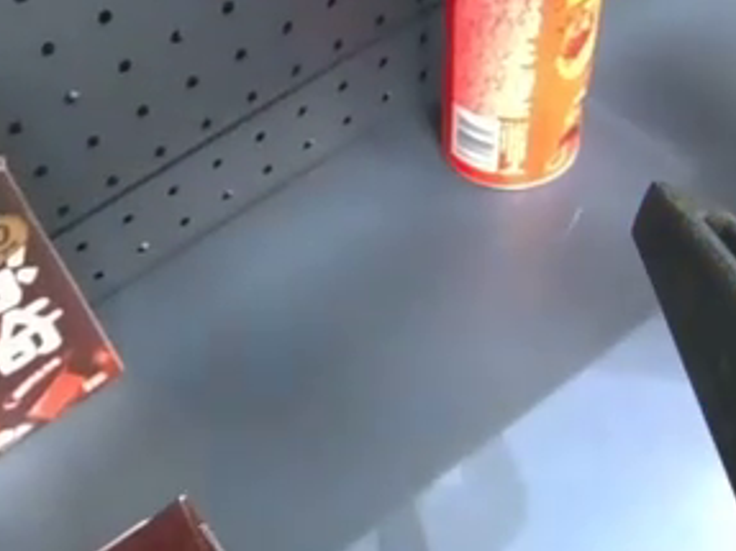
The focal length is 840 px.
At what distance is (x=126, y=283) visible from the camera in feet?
1.307

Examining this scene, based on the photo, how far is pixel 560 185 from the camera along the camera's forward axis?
41.8 cm

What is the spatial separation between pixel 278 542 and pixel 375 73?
22.5 cm

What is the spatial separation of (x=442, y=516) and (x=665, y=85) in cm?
25.5

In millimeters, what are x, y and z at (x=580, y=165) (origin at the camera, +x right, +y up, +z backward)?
(100, 54, -425)

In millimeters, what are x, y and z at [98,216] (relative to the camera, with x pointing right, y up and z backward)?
(-119, 27, -362)

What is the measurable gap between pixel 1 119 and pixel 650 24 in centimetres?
34.8

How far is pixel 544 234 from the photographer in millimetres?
402

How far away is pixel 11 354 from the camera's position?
0.314 m

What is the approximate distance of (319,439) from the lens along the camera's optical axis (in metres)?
0.349

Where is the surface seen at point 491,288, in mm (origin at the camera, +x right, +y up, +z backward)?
(53, -5, -387)

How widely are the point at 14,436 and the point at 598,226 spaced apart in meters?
0.276

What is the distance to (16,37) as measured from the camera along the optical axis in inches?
11.24

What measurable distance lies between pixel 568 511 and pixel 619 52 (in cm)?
25.4

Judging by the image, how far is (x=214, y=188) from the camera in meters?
0.397

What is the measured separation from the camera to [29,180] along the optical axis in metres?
0.328

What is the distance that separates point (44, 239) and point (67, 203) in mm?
60

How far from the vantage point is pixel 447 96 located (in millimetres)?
396
